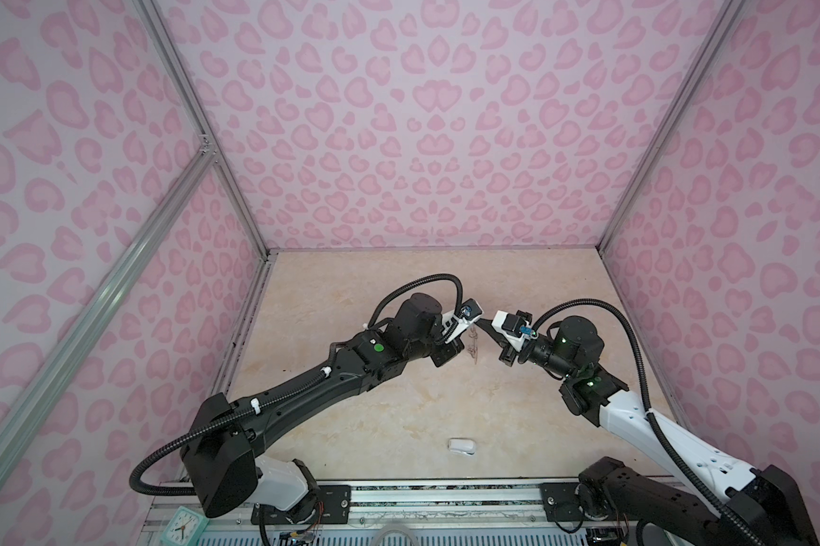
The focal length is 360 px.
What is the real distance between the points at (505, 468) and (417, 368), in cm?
31.0
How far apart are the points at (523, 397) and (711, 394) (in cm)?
43.1
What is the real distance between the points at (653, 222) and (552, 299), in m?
0.354
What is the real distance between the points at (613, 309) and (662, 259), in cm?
58.8
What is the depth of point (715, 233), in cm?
82.0
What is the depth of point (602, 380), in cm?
59.7
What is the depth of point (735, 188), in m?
0.766
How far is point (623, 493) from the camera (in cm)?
60.0
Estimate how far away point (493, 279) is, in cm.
114.4
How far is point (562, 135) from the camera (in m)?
0.952
